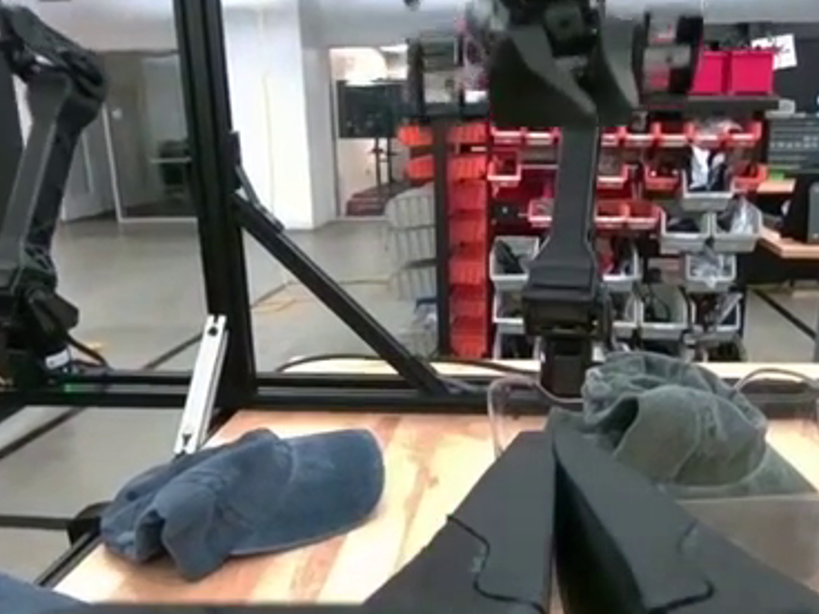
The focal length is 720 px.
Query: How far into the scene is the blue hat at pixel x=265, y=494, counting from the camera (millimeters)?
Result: approx. 522 mm
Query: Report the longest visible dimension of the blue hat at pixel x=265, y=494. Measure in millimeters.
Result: approx. 208 mm
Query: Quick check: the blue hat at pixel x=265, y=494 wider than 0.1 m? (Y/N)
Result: N
